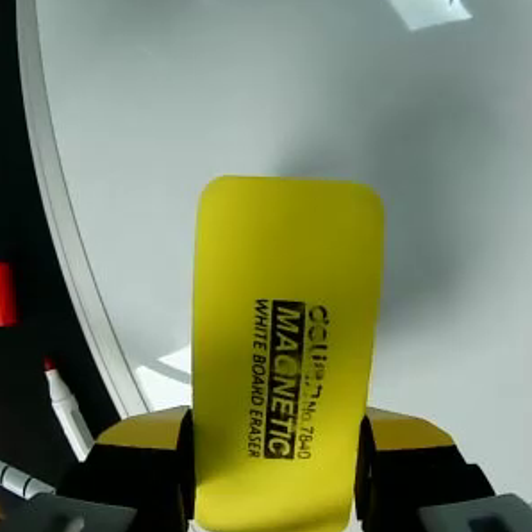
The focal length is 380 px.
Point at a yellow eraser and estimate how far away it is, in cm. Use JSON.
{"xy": [288, 249], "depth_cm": 8.9}
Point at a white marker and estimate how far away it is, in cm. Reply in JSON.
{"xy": [61, 397], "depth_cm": 17.5}
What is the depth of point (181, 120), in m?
0.182
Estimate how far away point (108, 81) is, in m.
0.184
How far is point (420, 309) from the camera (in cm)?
17.6
